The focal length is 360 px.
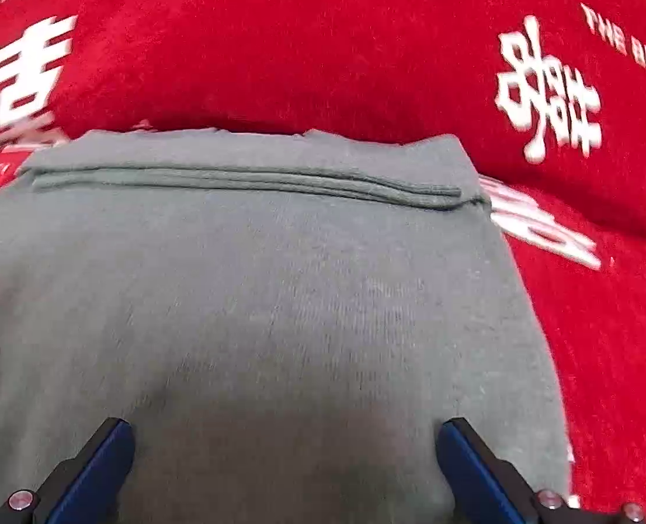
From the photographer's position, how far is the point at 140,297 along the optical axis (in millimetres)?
137

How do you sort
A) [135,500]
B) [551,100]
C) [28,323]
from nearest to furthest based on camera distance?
[135,500] < [28,323] < [551,100]

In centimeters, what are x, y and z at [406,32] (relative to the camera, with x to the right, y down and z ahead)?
(10.7, -28.5, 36.9)

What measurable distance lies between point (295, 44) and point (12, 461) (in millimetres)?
465

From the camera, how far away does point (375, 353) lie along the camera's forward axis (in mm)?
126

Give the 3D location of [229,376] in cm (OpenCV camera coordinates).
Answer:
(-3.1, 3.8, 11.2)

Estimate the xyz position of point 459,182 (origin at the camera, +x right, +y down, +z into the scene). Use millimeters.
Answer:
(101, -61, 249)

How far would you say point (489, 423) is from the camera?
0.105m

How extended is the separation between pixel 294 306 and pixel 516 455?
0.101m

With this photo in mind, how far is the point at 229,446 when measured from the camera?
92 millimetres

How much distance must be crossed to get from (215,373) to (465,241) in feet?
0.539

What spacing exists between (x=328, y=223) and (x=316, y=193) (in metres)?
0.040

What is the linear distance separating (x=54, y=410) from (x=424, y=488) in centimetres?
12.5

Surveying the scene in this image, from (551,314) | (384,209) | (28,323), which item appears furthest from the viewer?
(384,209)

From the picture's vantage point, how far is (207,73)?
0.404 meters

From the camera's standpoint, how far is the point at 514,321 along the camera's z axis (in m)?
0.148

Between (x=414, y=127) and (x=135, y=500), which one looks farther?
(x=414, y=127)

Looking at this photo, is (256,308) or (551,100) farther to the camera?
(551,100)

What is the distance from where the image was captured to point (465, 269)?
0.178 m

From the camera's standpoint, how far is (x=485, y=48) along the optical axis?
0.365 metres

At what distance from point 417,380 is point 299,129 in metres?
0.395

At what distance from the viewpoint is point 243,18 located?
1.237ft

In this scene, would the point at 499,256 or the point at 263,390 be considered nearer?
the point at 263,390
